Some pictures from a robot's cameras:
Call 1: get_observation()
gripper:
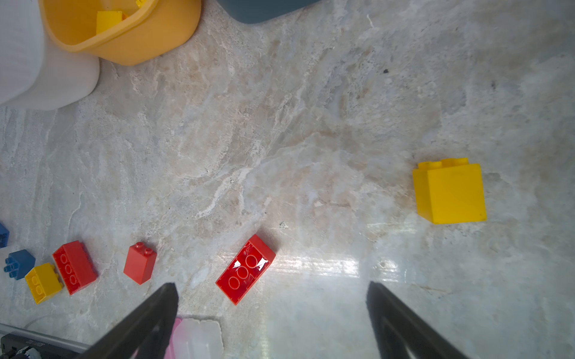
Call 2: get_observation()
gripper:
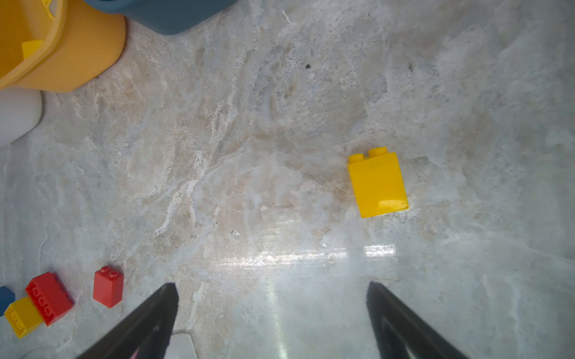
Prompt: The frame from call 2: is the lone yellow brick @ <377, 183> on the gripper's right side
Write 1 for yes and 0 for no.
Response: 1

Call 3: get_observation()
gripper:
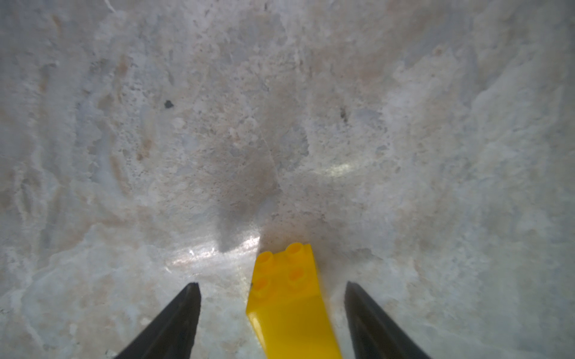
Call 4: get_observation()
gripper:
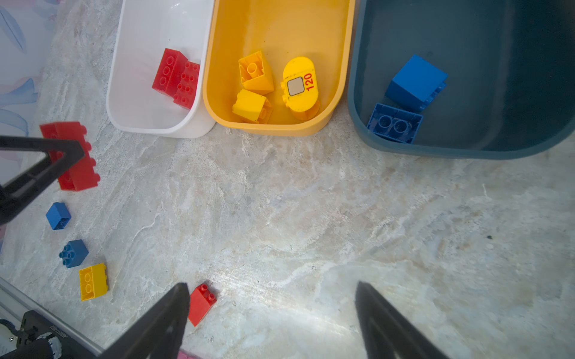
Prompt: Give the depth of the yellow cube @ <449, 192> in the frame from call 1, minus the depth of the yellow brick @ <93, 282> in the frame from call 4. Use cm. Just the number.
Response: -18.3

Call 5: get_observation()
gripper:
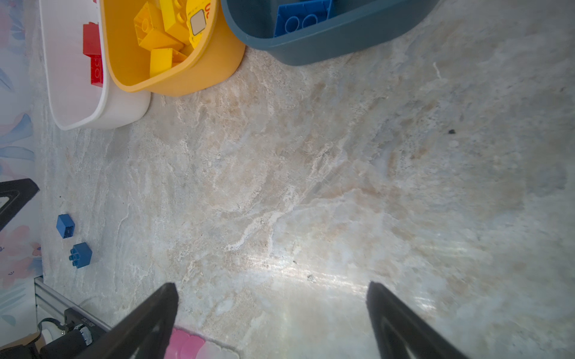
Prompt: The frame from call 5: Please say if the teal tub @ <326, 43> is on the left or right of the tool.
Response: right

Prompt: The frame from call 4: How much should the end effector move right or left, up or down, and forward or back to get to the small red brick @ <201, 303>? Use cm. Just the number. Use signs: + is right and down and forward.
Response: (-9.4, 17.7, 11.4)

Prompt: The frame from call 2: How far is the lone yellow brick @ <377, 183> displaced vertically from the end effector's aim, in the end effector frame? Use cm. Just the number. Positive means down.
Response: -2.1

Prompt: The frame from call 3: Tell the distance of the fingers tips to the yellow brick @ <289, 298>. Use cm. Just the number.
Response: 1.8

